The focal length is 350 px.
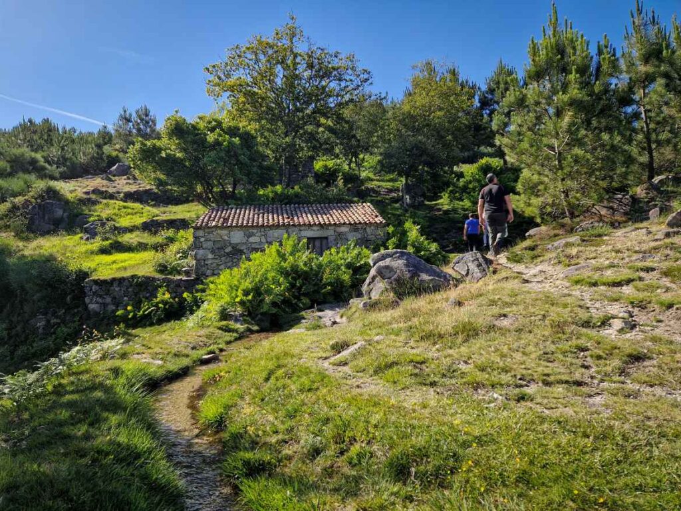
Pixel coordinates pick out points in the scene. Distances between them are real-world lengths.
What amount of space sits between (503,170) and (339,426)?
2657 centimetres

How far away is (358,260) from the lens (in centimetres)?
1302

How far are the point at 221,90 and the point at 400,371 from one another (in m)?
25.3

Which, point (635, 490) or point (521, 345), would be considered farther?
point (521, 345)

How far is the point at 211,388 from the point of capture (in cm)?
587

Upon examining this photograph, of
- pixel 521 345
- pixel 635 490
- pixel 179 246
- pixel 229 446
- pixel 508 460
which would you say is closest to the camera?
pixel 635 490

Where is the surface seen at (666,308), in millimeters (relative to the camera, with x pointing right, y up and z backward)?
(5184, -842, -5527)

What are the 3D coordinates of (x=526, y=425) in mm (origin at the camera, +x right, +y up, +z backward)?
(1833, -1675, -3422)

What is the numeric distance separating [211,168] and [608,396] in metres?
22.5

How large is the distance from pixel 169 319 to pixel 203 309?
2.11 m

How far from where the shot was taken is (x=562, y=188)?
13.2m

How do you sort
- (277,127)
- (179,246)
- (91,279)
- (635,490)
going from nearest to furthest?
(635,490)
(91,279)
(179,246)
(277,127)

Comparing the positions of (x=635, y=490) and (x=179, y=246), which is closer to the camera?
(x=635, y=490)

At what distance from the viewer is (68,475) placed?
305cm

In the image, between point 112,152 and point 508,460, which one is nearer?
point 508,460

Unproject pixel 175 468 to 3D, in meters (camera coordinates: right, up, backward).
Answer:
(-1.76, -2.27, -3.70)

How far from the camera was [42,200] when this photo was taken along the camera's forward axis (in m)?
23.8

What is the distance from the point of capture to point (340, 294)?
1171 centimetres

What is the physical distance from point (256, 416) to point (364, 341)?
2475mm

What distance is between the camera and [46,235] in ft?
71.1

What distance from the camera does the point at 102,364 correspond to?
6449 millimetres

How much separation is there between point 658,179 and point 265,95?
22150 mm

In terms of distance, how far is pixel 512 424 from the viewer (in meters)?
3.44
